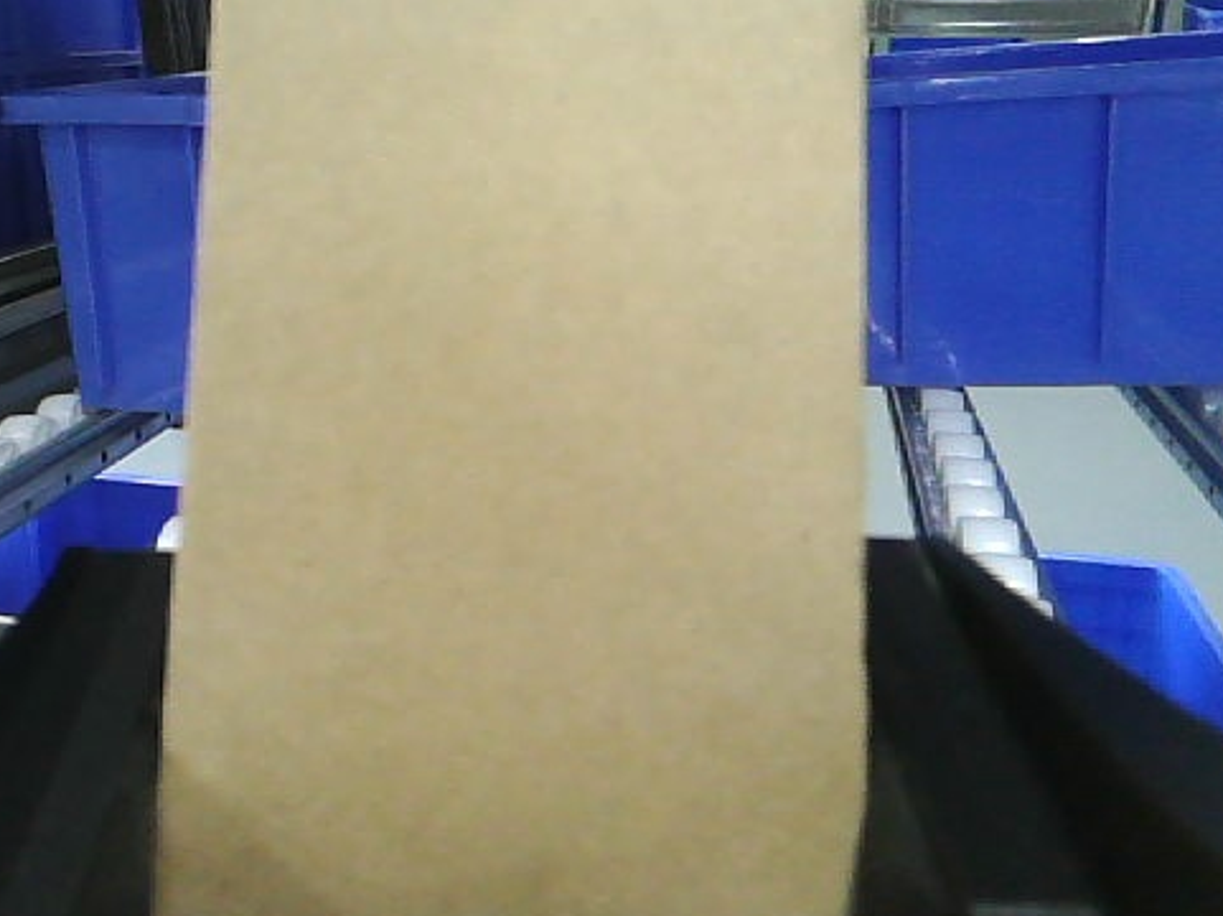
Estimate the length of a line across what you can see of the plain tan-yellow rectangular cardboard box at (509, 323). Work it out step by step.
Actual span ≈ 4.4 cm
Endpoints: (199, 323), (860, 323)
Apparent span = 860 − 199 = 661 px
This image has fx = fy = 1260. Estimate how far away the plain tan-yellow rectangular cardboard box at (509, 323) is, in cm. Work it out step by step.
Depth = focal length × actual span ÷ apparent span = 1260 × 4.4 ÷ 661 = 8.4 cm
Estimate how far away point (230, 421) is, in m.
0.08
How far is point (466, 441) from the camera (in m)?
0.08
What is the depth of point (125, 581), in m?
0.10
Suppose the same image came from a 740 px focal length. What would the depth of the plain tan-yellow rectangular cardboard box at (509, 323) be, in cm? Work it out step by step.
Depth = focal length × actual span ÷ apparent span = 740 × 4.4 ÷ 661 = 4.9 cm
